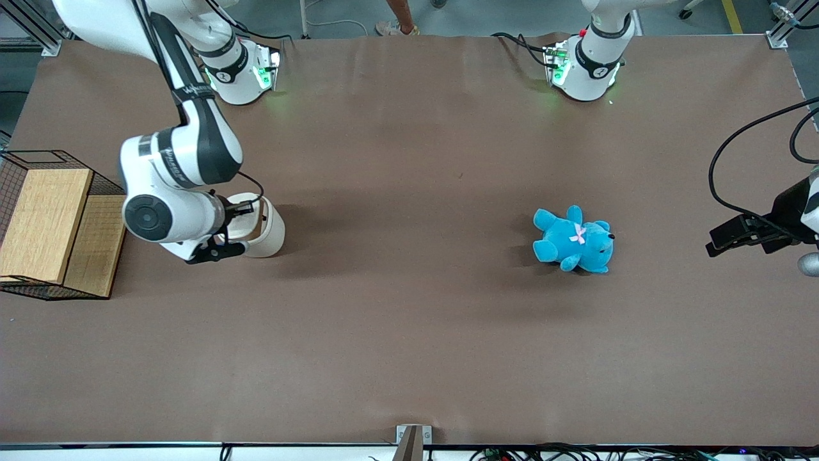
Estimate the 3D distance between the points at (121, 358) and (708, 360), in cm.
142.3
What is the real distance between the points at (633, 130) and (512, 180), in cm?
39.9
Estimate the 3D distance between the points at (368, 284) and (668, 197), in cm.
85.5
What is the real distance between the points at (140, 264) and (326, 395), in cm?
61.1
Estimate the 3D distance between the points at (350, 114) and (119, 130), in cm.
69.8
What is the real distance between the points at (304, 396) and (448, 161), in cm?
72.4
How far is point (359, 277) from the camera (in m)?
1.096
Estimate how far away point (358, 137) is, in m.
1.247
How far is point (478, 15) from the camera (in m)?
2.466
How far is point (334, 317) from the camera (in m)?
1.065
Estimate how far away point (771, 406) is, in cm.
96.8
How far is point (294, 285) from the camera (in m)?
1.095
